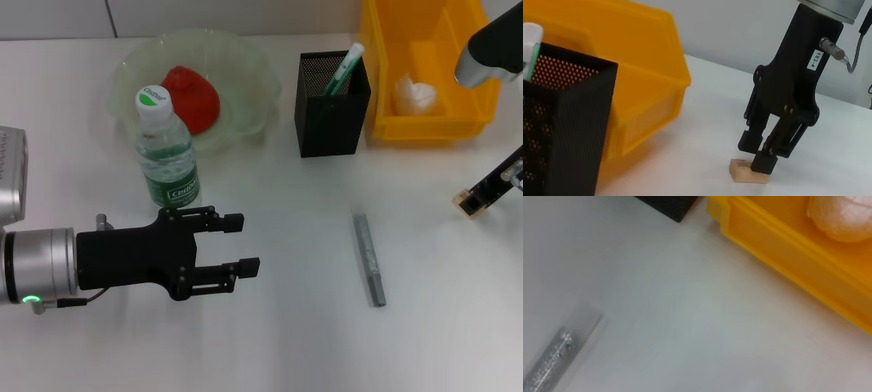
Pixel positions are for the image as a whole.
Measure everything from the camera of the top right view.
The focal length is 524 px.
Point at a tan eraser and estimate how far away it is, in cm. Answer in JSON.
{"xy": [745, 171], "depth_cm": 46.2}
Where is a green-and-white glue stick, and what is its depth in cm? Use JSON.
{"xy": [523, 53], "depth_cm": 34.7}
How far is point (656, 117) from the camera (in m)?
0.455
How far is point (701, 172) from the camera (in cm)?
46.8
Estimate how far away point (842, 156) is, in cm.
56.9
